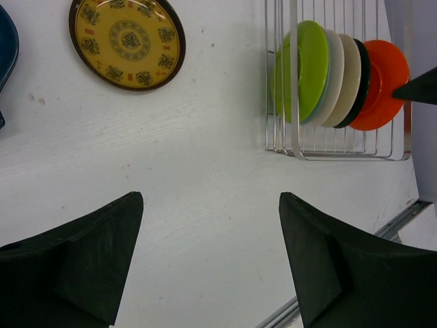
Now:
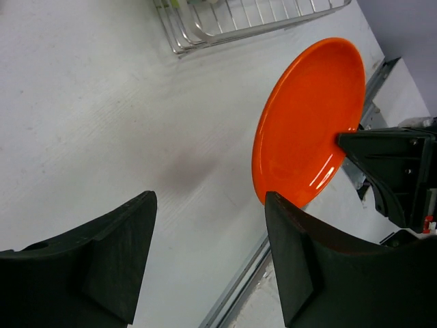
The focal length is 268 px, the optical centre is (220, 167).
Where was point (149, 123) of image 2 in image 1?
[226, 192]
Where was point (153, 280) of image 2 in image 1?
[179, 318]
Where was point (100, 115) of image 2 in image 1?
[197, 175]
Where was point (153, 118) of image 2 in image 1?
[230, 189]
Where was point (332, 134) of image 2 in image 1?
hidden
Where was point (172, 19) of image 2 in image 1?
[271, 120]
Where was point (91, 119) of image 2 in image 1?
[190, 176]
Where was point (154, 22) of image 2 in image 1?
[259, 119]
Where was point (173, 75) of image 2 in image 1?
[256, 161]
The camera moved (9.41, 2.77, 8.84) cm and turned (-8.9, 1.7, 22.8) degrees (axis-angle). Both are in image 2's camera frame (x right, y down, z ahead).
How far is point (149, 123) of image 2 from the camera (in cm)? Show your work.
Same point in image 1: (226, 192)
Lens distortion: small
With the camera's turn undone = (226, 192) rotated by (8.9, -1.7, -22.8) degrees = (219, 149)
Shift in x = 219 - 149 = 70 px
Pixels from centre = 219 - 220 = -1 px
Depth = (focal length * move right - pixels from centre * move ahead) / shift = (268 * 9.41 - (-1) * 8.84) / 70 = (2521.88 - (-8.84)) / 70 = 2530.72 / 70 = 36.2 cm
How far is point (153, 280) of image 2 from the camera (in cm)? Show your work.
Same point in image 1: (179, 318)
Lens distortion: small
With the camera's turn undone = (179, 318) rotated by (8.9, -1.7, -22.8) degrees = (224, 273)
Shift in x = 224 - 153 = 71 px
Pixels from centre = 224 - 220 = 4 px
Depth = (focal length * move right - pixels from centre * move ahead) / shift = (268 * 9.41 - 4 * 8.84) / 71 = (2521.88 - 35.36) / 71 = 2486.52 / 71 = 35.0 cm
